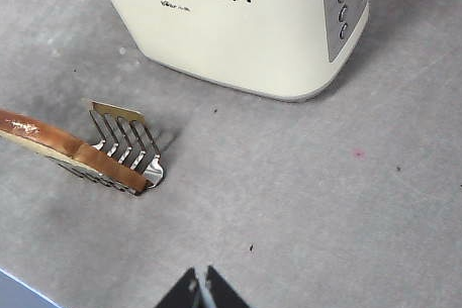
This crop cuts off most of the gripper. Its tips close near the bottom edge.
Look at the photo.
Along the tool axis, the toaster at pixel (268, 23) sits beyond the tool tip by 28.9cm.
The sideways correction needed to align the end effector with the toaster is 5.4cm right.
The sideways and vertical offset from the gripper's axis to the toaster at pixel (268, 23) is 5.4cm right and 6.5cm up.
